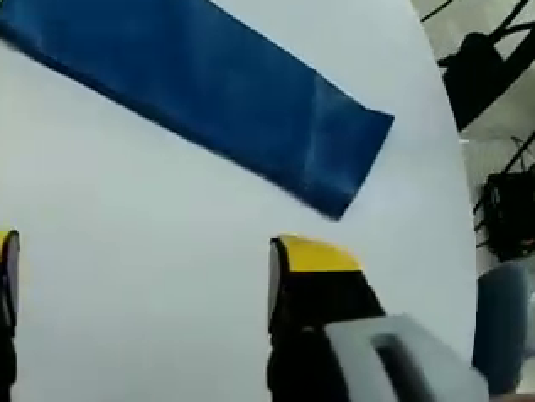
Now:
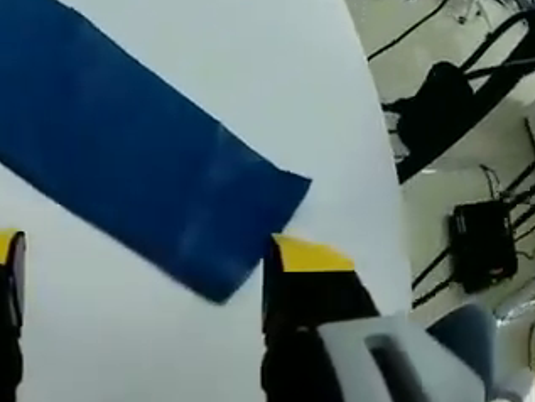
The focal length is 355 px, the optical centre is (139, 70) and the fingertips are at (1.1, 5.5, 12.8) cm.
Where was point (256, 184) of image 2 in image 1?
[350, 122]
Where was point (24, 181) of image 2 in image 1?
[166, 130]
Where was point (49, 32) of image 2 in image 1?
out of view
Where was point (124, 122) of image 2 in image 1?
[238, 72]
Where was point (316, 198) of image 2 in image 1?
[396, 134]
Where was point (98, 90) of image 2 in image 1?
[208, 46]
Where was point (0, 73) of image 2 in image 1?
[120, 35]
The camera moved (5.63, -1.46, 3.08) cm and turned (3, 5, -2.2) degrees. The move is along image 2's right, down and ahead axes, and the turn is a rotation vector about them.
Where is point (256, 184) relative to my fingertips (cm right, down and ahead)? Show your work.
Match in image 1: (350, 122)
Lens distortion: too large to triangulate
Depth: about 18.7 cm
Right of the camera: about 6.7 cm
Down from the camera: about 6.5 cm
Offset = (right, down, depth) - fingertips = (6.7, 6.5, 18.7) - (1.1, 5.5, 12.8) = (5.6, 1.0, 5.9) cm
Would closing now pinch that exact spot? no
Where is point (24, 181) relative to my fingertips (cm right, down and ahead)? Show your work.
Match in image 1: (166, 130)
Lens distortion: too large to triangulate
Depth: about 18.2 cm
Right of the camera: about -6.3 cm
Down from the camera: about 6.1 cm
Offset = (right, down, depth) - fingertips = (-6.3, 6.1, 18.2) - (1.1, 5.5, 12.8) = (-7.4, 0.6, 5.4) cm
Would closing now pinch that exact spot? no
